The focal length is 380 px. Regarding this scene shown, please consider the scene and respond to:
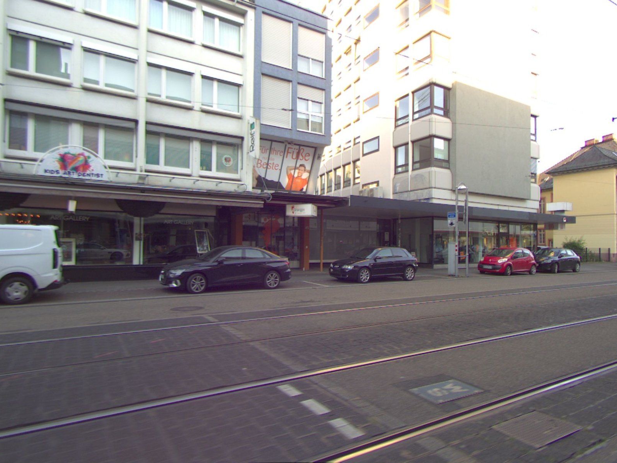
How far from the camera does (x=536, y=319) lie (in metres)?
7.13

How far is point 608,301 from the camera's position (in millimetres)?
9427

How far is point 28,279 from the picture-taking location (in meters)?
9.59

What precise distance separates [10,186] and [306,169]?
42.2 feet

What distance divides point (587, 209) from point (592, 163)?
430cm

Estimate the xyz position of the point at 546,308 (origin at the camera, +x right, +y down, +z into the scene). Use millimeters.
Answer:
(5068, 1588, 8256)

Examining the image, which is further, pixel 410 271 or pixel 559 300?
pixel 410 271

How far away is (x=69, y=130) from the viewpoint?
45.3 ft

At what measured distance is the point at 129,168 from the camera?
48.7 feet

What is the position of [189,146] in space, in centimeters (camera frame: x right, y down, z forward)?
(-513, -351, 1623)

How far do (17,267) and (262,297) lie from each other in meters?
6.16

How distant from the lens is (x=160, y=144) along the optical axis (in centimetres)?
1561

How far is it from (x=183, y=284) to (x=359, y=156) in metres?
21.5

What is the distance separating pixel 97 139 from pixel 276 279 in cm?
865

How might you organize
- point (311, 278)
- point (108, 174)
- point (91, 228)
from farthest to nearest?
point (91, 228) → point (311, 278) → point (108, 174)

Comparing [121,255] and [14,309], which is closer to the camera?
[14,309]

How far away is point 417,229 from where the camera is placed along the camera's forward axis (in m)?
28.5

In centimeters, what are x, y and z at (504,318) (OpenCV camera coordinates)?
(364, 154, 717)

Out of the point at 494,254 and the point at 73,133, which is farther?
the point at 494,254

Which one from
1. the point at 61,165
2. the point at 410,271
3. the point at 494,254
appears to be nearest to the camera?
the point at 61,165

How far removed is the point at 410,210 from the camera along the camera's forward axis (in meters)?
22.2

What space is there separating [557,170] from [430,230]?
25.5 m

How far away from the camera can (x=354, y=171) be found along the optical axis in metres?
32.0
